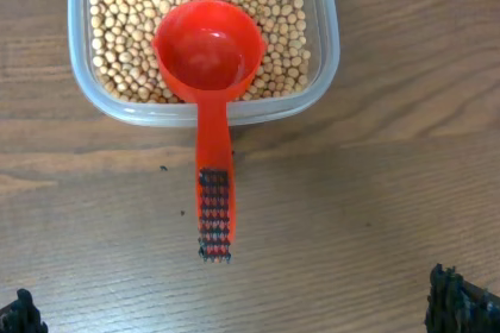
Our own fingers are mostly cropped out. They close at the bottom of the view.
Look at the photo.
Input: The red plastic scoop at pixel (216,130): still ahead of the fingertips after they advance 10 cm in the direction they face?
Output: Yep
